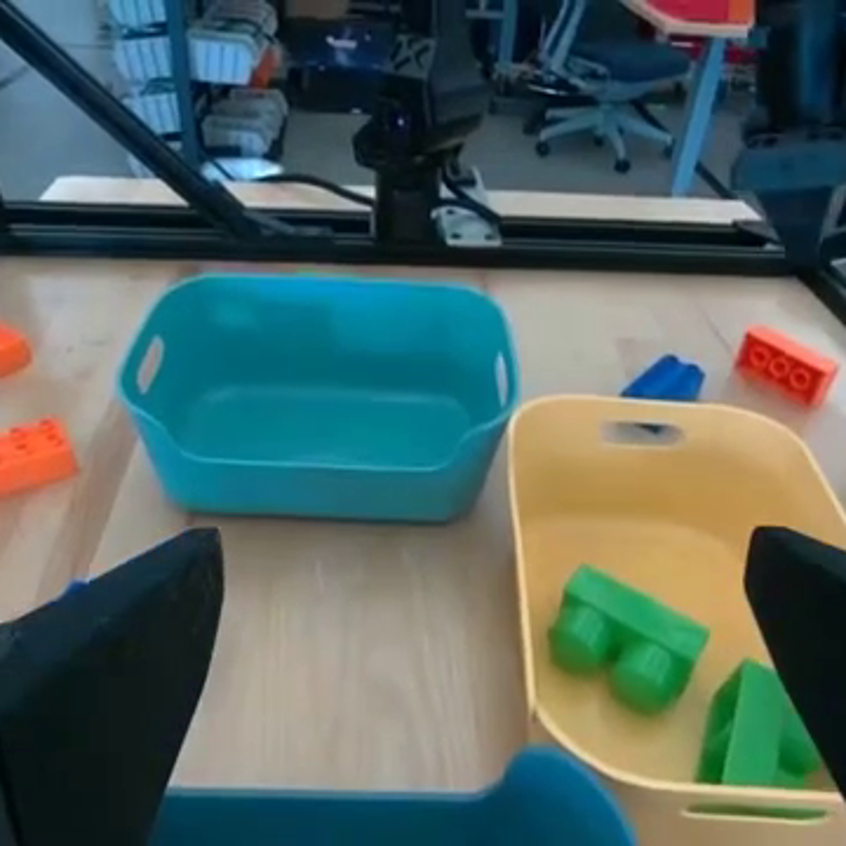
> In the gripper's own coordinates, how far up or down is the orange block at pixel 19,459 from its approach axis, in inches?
Go 4.1 in down.
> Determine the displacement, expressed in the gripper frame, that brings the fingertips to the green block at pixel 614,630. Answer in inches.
Move the gripper 3.0 in right, 5.6 in down and 7.1 in forward.
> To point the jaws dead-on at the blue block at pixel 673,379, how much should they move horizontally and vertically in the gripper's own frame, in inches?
To center the blue block at pixel 673,379 on the tool axis, the gripper moves 6.3 in right and 3.6 in down.
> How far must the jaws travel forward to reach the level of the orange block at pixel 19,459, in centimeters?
Something like 27.7 cm.
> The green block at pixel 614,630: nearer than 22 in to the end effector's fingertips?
Yes
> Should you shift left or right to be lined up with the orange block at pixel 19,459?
Left, judging by the image.
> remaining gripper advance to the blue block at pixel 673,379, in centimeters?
Something like 38.1 cm.
